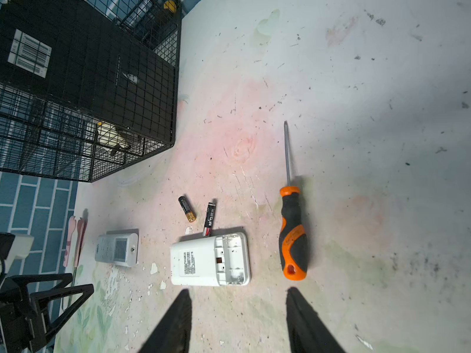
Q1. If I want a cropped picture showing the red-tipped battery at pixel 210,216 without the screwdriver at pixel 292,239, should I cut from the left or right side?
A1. right

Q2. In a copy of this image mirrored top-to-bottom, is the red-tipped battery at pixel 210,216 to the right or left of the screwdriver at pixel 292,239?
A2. left

